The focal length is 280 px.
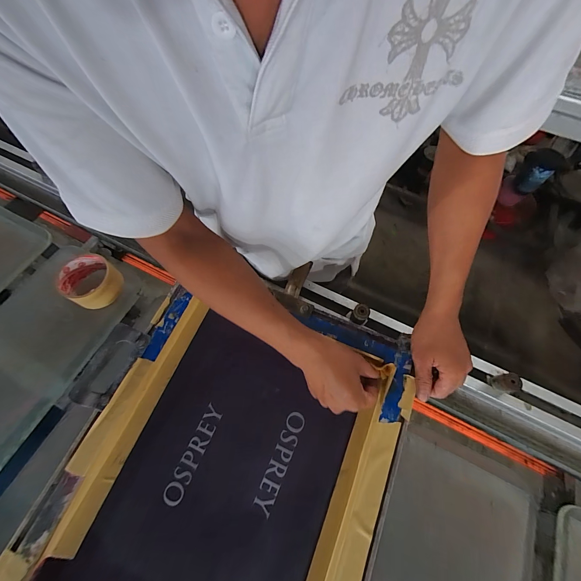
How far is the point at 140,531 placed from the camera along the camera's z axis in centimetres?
34.5

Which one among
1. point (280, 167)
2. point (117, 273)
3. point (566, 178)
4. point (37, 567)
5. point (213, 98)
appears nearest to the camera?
point (213, 98)

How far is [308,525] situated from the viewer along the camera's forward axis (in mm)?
351

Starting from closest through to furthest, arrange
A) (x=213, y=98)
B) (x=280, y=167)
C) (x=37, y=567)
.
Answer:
(x=213, y=98), (x=280, y=167), (x=37, y=567)

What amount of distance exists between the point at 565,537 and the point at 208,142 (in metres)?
0.621

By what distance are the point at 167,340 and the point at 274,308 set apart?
0.630ft

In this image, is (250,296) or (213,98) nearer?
(213,98)

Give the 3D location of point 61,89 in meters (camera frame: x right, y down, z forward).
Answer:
(-0.142, -0.125, 0.173)

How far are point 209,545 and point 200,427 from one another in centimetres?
13.2

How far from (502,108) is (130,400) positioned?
535mm

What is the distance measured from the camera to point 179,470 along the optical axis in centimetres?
37.5

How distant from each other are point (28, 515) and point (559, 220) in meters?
2.163

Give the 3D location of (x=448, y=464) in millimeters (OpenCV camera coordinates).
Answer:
(227, 249, 399)

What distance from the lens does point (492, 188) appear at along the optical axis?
1.107 ft

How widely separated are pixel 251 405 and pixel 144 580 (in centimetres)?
21.8

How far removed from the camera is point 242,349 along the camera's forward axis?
16.96 inches

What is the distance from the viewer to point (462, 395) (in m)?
0.436

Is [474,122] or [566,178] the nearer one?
[474,122]

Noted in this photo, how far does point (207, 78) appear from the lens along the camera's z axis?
6.61 inches

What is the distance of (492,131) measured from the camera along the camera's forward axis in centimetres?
25.9

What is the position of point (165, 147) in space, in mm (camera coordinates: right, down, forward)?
(-97, -111, 216)

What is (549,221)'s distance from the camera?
148.3 cm

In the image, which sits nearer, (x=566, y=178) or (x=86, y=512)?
(x=86, y=512)
